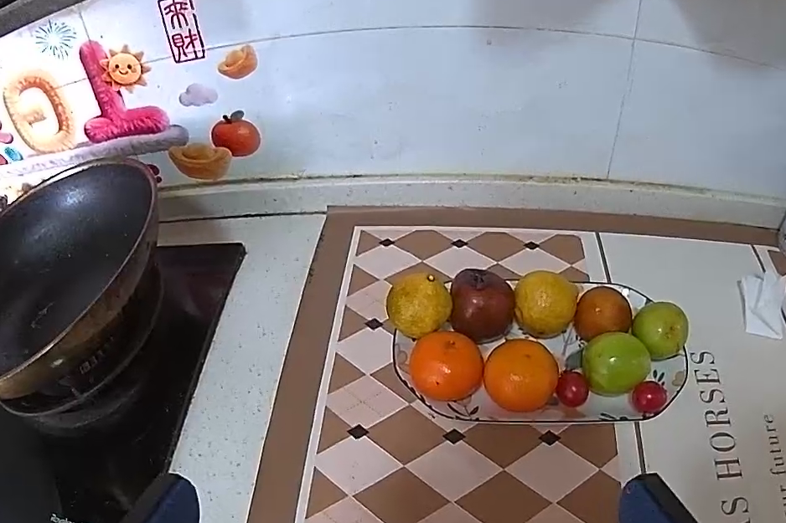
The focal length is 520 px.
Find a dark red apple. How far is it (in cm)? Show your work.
Position in the image: (483, 299)
Edges: (482, 270), (482, 340)
Size in pixels = 340 - 270 = 70 px
True size ≈ 6.3 cm
Distance = focal length * true size / size in pixels = 520 * 6.3 / 70 = 46.8 cm
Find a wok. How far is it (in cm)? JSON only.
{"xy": [36, 292], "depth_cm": 48.7}
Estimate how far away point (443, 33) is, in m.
0.45
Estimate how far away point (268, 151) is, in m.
0.58
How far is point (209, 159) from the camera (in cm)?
58.9
